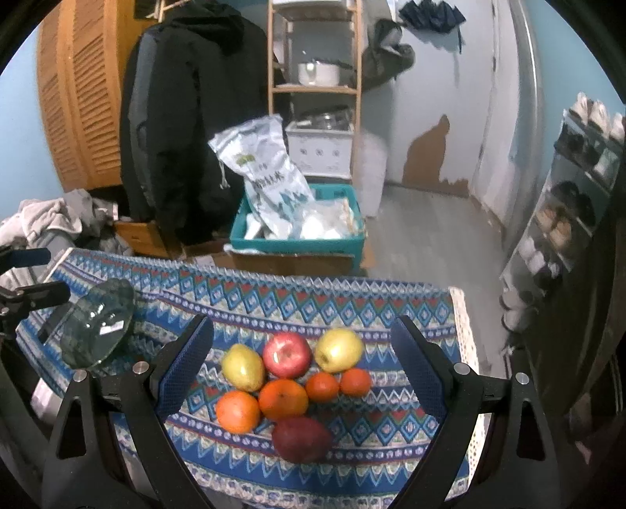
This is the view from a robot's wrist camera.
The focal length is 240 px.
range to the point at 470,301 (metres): 0.831
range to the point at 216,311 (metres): 0.419
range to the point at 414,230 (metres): 1.196
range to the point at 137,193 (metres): 0.676
